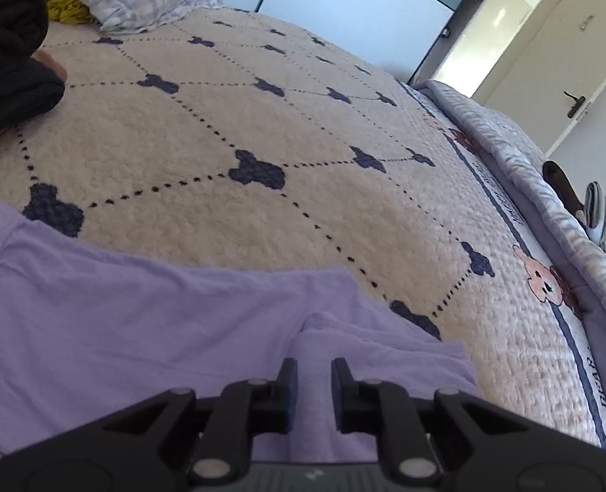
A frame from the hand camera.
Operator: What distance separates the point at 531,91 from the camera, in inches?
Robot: 75.0
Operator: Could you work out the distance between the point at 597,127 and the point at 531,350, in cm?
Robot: 208.1
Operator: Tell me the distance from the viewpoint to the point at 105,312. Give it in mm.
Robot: 174
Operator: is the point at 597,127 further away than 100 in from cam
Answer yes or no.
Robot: No
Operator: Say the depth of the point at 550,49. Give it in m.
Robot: 1.737
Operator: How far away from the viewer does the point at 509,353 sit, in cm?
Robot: 33.5
